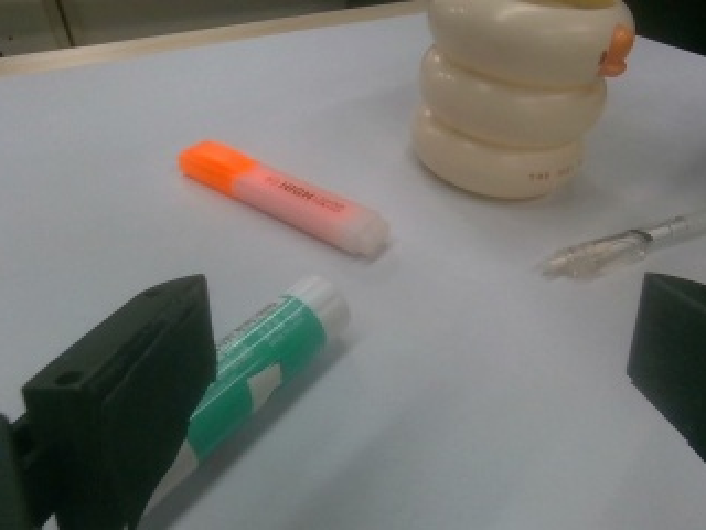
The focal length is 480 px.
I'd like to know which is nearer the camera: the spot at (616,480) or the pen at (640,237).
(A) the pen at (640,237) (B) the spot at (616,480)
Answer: B
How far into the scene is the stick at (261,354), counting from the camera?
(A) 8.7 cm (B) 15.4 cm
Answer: B
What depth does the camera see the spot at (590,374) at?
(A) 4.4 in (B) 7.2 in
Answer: B
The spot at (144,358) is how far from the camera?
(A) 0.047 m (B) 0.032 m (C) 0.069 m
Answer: C
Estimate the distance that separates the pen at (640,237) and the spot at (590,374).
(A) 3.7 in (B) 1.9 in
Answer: A
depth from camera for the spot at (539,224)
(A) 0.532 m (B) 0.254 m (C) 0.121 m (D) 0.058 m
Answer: B
